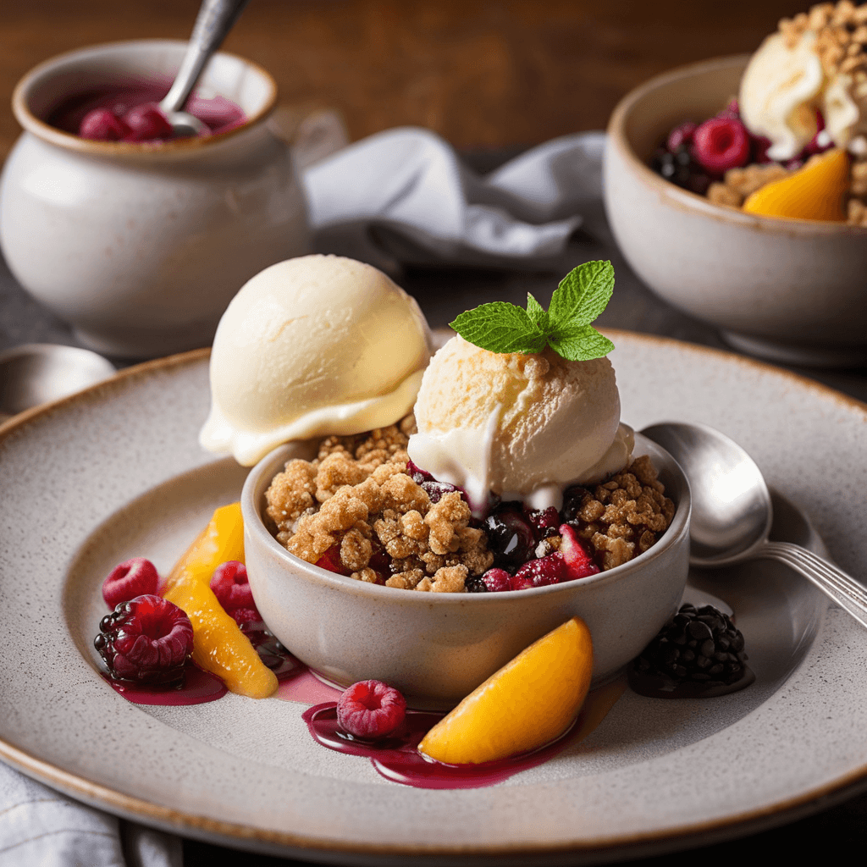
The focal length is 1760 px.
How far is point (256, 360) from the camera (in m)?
0.50
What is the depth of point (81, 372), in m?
0.63
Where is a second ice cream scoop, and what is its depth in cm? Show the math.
Location: (312, 356)
Edges: (200, 434), (414, 300)
Span in pixels = sqrt((414 - 200)**2 + (434 - 300)**2) = 252 px
Actual span ~ 7.2 cm
Depth = focal length * actual span / span in pixels = 1760 * 7.2 / 252 = 50.3 cm
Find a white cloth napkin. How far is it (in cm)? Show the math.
Location: (450, 201)
Edges: (308, 203), (599, 195)
Span in pixels = sqrt((599 - 308)**2 + (203 - 195)**2) = 291 px
Actual span ~ 12.3 cm
Depth = focal length * actual span / span in pixels = 1760 * 12.3 / 291 = 74.4 cm
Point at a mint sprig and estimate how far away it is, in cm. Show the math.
Location: (549, 322)
Edges: (463, 337), (607, 302)
Span in pixels = sqrt((607 - 463)**2 + (337 - 302)**2) = 148 px
Actual span ~ 3.9 cm
Depth = focal length * actual span / span in pixels = 1760 * 3.9 / 148 = 46.4 cm
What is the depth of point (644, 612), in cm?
45.4
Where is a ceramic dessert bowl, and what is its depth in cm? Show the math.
Location: (456, 621)
Edges: (258, 608), (678, 601)
Span in pixels = sqrt((678 - 258)**2 + (608 - 601)**2) = 420 px
Actual span ~ 10.6 cm
Depth = focal length * actual span / span in pixels = 1760 * 10.6 / 420 = 44.4 cm
